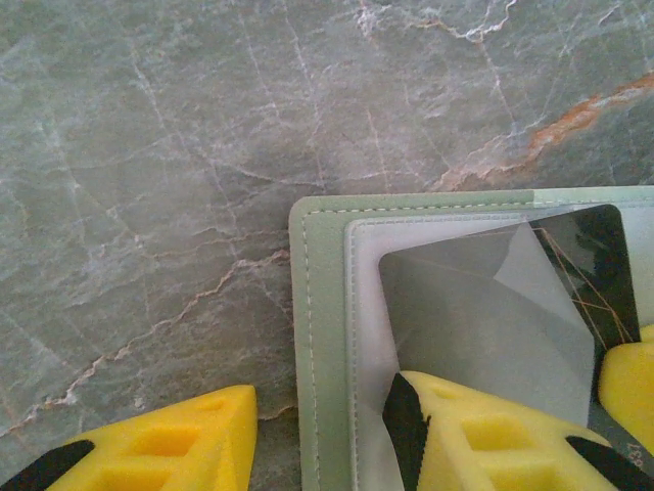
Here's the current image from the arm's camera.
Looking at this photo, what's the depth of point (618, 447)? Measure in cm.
9.8 centimeters
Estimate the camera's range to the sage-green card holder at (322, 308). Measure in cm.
9.2 centimeters
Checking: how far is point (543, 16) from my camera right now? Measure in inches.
3.7 inches
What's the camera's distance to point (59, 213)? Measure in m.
0.086 meters
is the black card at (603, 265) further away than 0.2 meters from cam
No
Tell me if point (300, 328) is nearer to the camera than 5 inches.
Yes
